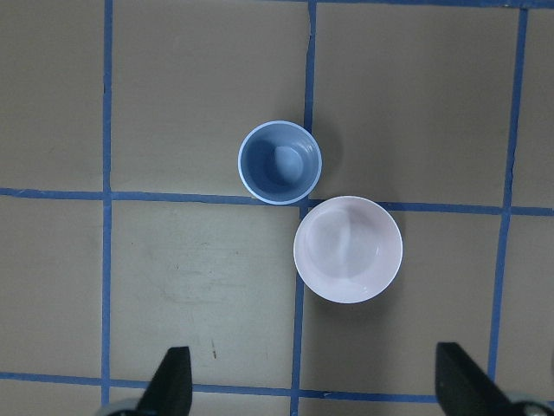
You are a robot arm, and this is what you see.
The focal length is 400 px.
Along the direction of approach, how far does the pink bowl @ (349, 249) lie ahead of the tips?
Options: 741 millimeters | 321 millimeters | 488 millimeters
321 millimeters
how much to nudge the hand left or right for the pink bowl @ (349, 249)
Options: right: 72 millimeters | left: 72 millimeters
right: 72 millimeters
